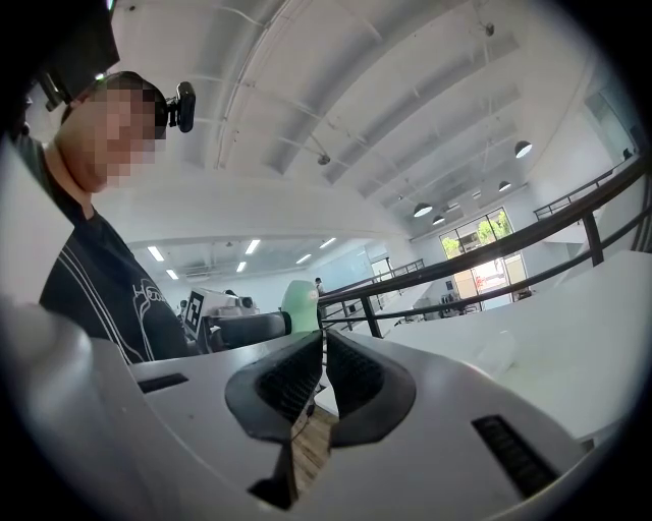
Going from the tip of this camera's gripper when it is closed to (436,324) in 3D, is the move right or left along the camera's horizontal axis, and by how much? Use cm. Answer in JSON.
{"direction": "right", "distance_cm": 58.0}

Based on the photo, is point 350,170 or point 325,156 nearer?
point 325,156

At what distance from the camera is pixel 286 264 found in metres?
7.314

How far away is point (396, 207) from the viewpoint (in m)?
6.397

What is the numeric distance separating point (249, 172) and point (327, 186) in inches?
87.23

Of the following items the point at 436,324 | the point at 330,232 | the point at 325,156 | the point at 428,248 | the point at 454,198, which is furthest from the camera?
the point at 428,248

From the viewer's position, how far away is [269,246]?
592.1 cm

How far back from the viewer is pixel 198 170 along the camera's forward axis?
2070mm

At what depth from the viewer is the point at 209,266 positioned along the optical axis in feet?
20.279

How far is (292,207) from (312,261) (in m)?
4.209

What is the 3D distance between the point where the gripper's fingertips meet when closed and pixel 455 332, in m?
0.739

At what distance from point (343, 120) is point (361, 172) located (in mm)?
1924

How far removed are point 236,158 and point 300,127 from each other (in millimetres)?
1356

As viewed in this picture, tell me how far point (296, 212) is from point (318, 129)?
71.02 inches

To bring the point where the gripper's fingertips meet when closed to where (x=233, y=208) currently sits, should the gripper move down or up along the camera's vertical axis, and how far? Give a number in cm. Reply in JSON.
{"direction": "up", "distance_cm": 96.3}

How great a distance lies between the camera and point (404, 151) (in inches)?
143.07

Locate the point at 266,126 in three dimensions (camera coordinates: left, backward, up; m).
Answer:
(1.044, -2.102, 2.300)

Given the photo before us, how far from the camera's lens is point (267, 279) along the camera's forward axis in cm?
712.3

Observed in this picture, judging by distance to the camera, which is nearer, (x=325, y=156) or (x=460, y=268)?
(x=460, y=268)

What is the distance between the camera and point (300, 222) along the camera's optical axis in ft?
11.185

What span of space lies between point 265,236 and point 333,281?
4625mm

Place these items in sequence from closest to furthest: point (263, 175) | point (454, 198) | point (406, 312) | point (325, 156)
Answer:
point (406, 312), point (325, 156), point (263, 175), point (454, 198)

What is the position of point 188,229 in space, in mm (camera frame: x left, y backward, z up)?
(2166, -1936, 454)

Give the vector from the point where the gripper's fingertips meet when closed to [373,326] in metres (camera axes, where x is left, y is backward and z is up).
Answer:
(-0.388, -1.051, -0.499)

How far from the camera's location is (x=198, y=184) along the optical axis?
2069 millimetres

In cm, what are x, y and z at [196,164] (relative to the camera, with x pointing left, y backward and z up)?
(237.6, -204.6, 171.8)

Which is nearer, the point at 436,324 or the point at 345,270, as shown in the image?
the point at 436,324
